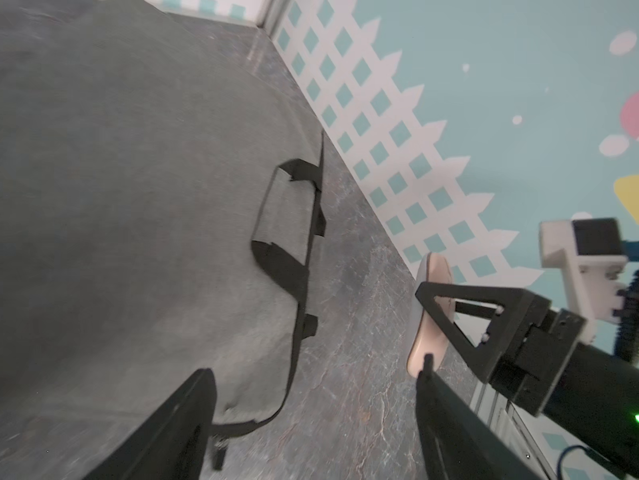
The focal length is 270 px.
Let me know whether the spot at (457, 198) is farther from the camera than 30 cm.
Yes.
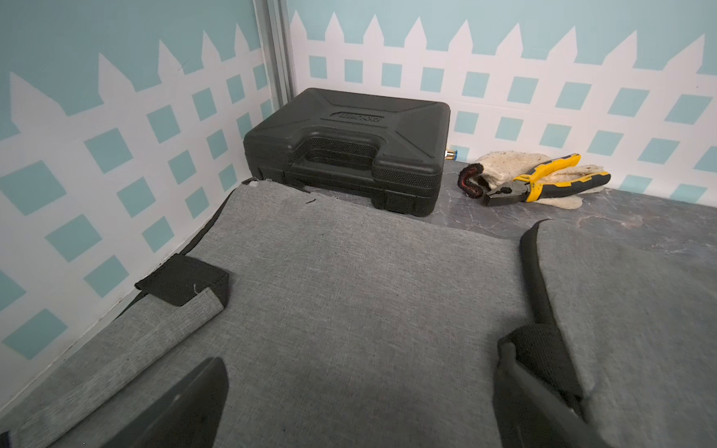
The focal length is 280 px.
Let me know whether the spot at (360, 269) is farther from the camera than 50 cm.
No.
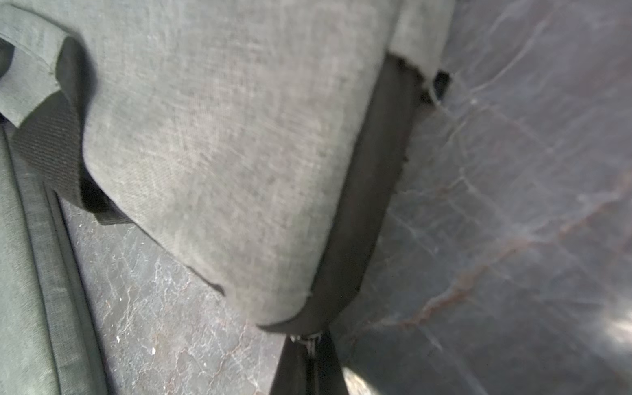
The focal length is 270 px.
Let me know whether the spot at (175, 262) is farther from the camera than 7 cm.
Yes.
